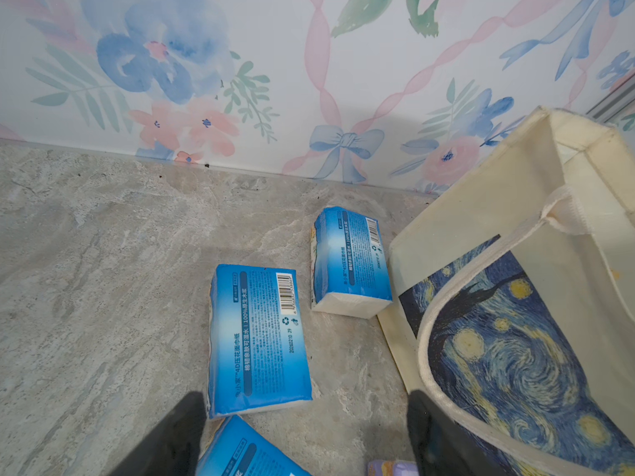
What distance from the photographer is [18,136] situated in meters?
0.351

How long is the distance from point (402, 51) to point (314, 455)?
0.495 meters

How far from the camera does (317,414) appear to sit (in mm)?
314

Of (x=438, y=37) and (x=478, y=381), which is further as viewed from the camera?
(x=438, y=37)

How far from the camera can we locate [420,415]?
0.278 ft

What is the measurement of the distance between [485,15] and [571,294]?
374 millimetres

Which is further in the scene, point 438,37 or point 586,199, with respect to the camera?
point 438,37

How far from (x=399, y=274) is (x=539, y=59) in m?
0.424

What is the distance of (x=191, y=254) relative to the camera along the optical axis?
353mm

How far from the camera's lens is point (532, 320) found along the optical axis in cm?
25.9

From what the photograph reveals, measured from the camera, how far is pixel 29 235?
29.1cm

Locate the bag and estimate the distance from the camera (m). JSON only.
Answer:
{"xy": [541, 356], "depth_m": 0.254}

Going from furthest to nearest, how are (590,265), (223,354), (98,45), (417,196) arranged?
1. (417,196)
2. (98,45)
3. (223,354)
4. (590,265)

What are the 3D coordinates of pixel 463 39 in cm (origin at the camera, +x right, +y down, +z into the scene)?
(21.1, -27.0, 41.9)

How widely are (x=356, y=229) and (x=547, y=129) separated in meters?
0.221

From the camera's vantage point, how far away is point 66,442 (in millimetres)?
224

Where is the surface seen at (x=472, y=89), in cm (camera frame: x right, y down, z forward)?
(26.5, -23.7, 49.2)

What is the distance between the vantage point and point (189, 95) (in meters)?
0.373
